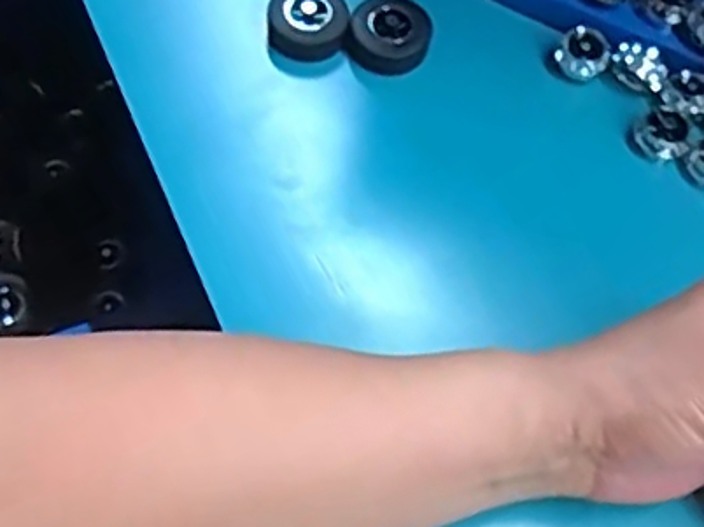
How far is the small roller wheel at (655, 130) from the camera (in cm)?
44.8
